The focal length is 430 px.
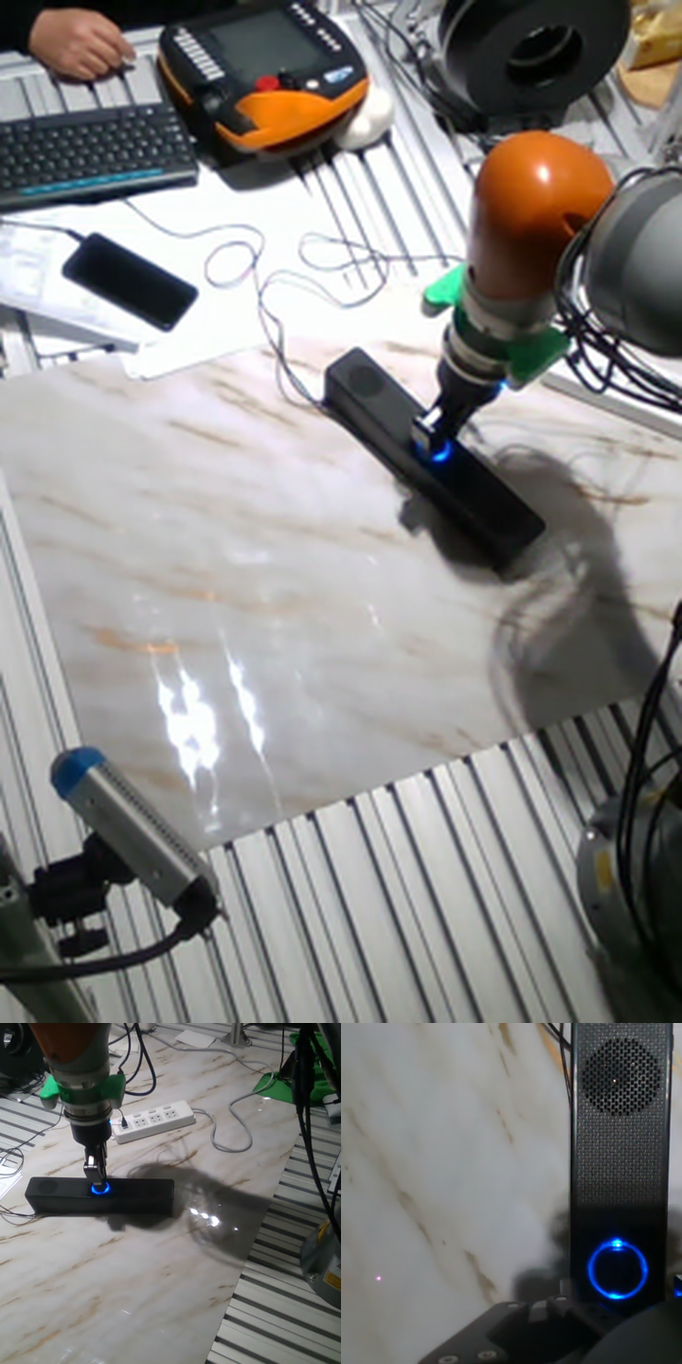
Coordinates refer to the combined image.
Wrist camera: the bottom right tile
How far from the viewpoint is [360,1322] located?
364 millimetres

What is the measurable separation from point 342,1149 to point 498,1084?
135 millimetres

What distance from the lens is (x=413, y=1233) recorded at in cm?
34.7

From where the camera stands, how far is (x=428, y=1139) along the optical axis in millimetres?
337

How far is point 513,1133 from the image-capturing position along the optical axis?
322 mm

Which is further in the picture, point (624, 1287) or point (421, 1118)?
point (421, 1118)

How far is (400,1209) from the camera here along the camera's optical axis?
348mm

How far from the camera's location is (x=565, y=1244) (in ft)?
1.054

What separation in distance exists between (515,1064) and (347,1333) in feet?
0.837

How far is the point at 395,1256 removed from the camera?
1.156 ft

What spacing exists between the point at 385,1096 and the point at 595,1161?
0.583ft

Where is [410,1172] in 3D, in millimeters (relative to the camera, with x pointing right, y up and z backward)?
(-78, 17, -343)

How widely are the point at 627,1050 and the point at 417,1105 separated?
0.546 ft

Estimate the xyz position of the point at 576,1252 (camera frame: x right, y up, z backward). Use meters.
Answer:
(0.041, -0.037, -0.265)

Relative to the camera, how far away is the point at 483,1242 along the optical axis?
1.100ft

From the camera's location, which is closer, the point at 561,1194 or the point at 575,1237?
the point at 575,1237

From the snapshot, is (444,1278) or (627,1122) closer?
(627,1122)

